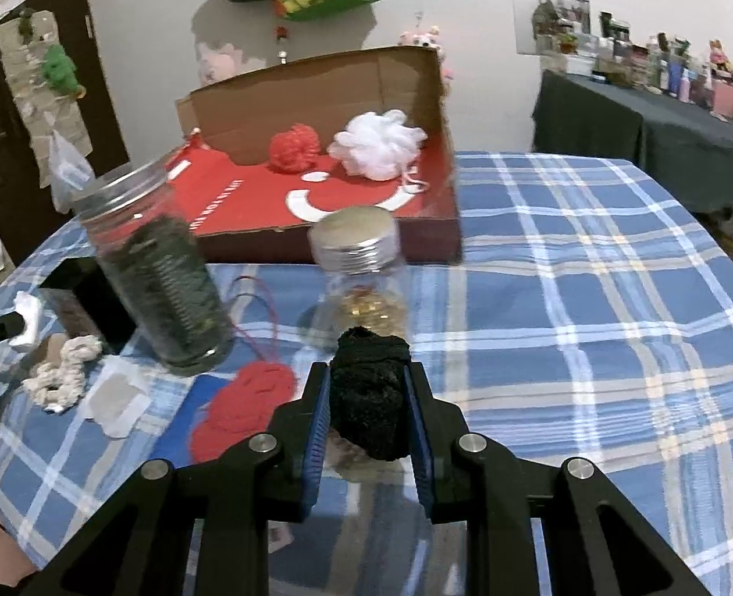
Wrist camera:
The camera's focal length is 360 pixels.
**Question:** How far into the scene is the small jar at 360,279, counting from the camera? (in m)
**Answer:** Maybe 0.163 meters.

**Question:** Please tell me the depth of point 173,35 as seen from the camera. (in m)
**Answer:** Roughly 1.017 meters.

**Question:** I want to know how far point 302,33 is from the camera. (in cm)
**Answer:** Maybe 101.5 centimeters.

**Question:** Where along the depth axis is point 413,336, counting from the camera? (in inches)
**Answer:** Roughly 8.2 inches from the viewpoint.

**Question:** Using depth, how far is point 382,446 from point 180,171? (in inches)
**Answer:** It's about 18.3 inches.

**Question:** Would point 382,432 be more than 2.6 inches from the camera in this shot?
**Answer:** Yes.

